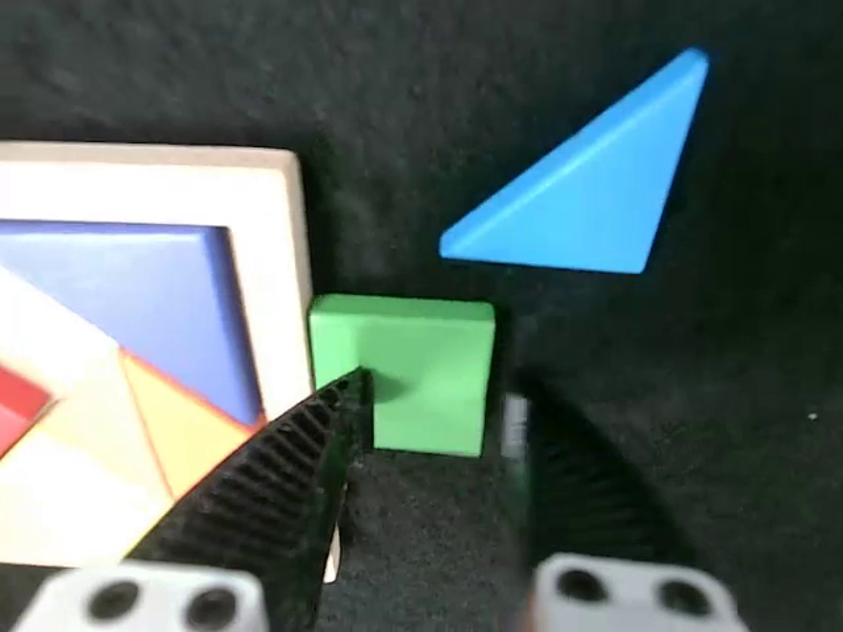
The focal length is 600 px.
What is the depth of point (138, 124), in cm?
10.0
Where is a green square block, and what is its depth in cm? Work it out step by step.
Location: (426, 349)
Edges: (314, 367), (487, 380)
Size in pixels = √((487 − 314)² + (380 − 367)²) = 173 px
Real size ≈ 3.6 cm
Distance = focal length × real size ÷ size in pixels = 600 × 3.6 ÷ 173 = 12.5 cm
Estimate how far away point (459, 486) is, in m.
0.15
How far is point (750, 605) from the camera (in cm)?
17.6
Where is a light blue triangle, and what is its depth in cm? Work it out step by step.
Location: (584, 210)
Edges: (564, 143), (648, 255)
Size in pixels = √((648 − 564)² + (255 − 143)²) = 140 px
Real size ≈ 2.4 cm
Distance = focal length × real size ÷ size in pixels = 600 × 2.4 ÷ 140 = 10.3 cm
